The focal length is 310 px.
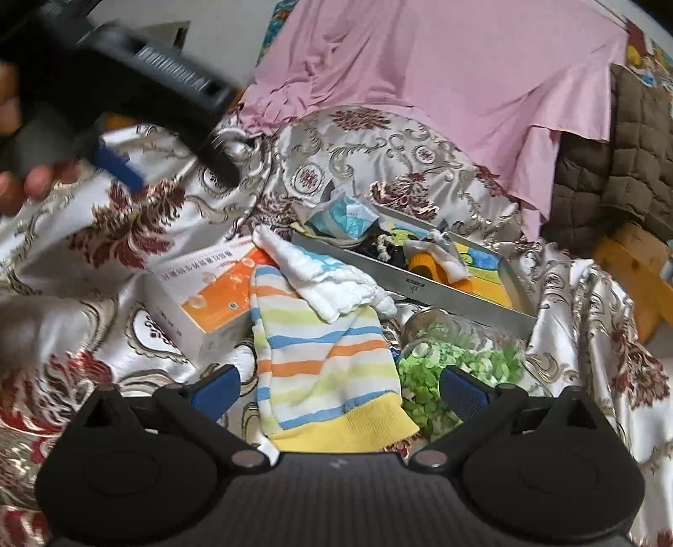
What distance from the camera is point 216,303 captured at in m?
0.219

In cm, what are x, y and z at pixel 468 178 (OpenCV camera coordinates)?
(29.3, -26.0, 63.9)

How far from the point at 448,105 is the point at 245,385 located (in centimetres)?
107.3

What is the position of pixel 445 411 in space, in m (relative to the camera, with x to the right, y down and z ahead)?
(0.080, 0.090, 0.217)

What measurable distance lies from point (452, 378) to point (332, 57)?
118.7cm

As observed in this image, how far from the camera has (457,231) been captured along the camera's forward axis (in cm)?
62.1

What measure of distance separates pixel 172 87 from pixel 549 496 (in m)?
0.169

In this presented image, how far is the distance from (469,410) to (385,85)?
1.135 m

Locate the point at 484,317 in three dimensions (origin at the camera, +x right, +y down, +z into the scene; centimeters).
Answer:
(18.5, 3.2, 37.1)

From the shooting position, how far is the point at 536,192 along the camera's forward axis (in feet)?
2.192

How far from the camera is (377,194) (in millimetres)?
627

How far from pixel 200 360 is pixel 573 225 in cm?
85.3

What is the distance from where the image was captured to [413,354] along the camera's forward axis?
0.247m

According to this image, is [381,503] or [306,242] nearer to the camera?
[381,503]

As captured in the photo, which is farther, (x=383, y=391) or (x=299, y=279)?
(x=299, y=279)

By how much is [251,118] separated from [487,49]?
2.841 ft

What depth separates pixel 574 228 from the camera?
0.629m

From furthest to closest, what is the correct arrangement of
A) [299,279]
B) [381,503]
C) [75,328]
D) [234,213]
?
[234,213] > [299,279] > [75,328] > [381,503]

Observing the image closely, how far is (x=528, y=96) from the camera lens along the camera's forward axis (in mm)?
789

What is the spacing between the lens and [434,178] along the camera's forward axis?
2.050 feet

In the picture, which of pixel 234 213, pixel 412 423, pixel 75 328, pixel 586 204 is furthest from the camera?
pixel 586 204

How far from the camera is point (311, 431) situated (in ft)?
0.656

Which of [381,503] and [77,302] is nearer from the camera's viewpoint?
[381,503]
